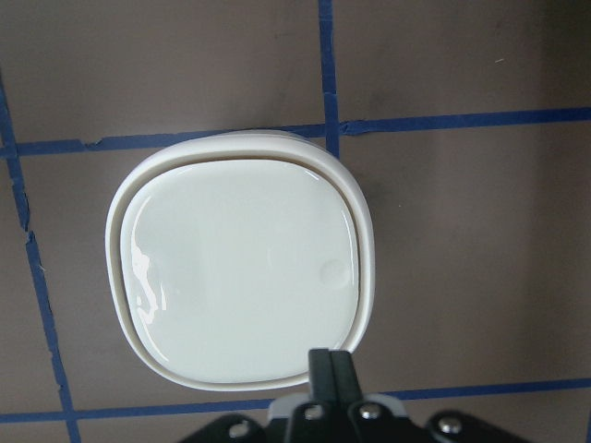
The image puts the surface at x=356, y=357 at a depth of 14.9 in.
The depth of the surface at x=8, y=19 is 11.8 in.
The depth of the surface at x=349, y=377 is 5.3 in.
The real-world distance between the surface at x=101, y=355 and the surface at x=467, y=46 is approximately 15.3 in.
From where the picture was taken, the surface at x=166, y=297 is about 8.2 in away.
